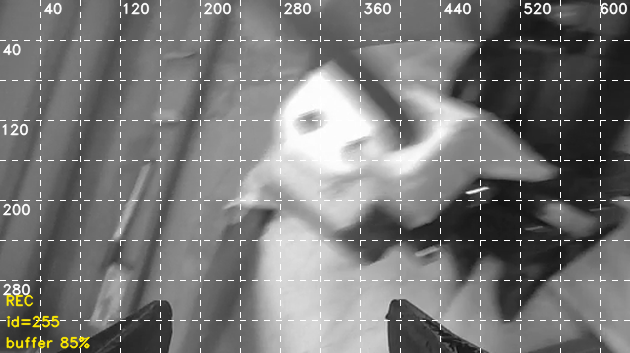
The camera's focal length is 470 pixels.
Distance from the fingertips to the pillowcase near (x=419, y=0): 26.8 cm.
